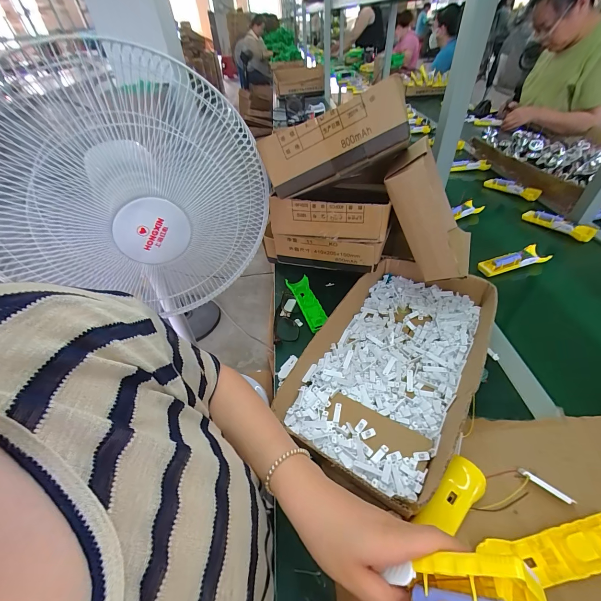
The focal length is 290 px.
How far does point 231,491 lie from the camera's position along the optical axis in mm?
245

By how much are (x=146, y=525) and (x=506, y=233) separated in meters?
1.113

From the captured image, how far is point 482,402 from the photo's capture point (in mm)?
473

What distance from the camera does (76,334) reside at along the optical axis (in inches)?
7.85

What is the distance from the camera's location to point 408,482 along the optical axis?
1.204 ft

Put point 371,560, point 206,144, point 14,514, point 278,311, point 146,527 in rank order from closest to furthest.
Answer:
point 14,514, point 146,527, point 371,560, point 206,144, point 278,311

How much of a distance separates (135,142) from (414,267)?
1.790ft

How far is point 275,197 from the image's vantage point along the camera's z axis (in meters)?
0.509

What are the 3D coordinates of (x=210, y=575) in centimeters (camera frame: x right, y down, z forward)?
(-6.2, 18.9, 19.9)

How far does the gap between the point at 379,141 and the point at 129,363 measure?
40.0cm

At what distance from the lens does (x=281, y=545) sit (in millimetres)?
353

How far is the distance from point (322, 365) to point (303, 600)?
0.288 metres

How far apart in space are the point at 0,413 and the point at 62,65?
0.453 metres

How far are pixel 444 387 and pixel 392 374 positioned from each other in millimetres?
81

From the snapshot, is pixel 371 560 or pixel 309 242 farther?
pixel 309 242

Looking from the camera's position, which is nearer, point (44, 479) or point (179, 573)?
point (44, 479)

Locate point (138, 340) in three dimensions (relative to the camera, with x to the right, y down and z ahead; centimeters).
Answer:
(-13.7, 3.4, 24.4)

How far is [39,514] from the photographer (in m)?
0.148

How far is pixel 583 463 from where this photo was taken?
39.1cm

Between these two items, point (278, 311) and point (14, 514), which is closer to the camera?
point (14, 514)

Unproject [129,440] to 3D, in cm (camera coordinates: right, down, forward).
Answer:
(-11.3, 9.3, 19.1)

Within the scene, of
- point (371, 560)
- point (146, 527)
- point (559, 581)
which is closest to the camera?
point (146, 527)

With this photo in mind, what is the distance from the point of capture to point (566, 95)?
1.259m
